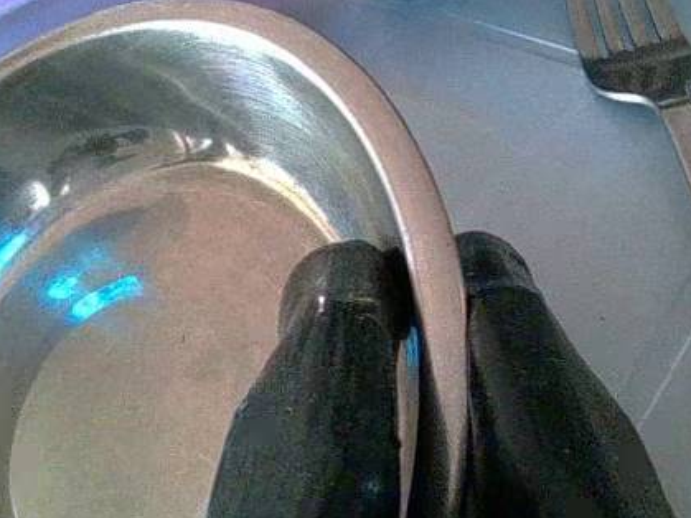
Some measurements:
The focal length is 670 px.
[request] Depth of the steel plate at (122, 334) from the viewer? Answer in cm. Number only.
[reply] 14.5
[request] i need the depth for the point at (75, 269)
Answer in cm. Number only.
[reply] 16.0
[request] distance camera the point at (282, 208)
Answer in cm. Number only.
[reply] 13.5
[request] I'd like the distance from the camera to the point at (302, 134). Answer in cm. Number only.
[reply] 11.8
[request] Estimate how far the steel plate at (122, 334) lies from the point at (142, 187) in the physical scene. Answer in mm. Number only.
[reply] 35
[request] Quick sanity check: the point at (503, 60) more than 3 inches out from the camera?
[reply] yes
